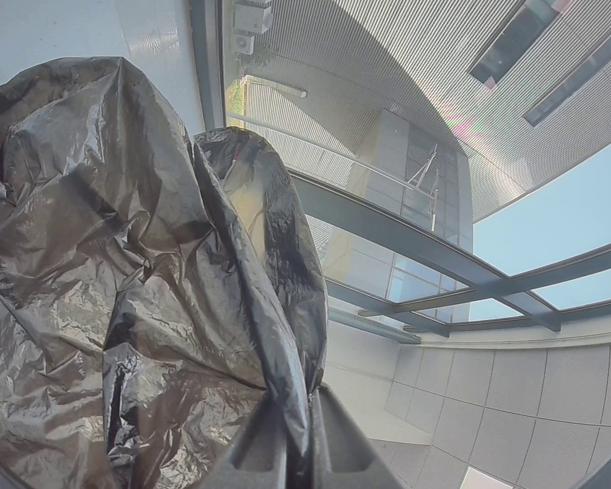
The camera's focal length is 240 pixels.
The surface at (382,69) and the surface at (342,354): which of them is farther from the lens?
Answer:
The surface at (342,354) is further.
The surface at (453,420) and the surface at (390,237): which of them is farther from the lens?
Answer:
The surface at (453,420) is further.
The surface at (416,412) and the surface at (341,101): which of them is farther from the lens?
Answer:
The surface at (416,412) is further.
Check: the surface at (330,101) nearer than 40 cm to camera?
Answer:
No
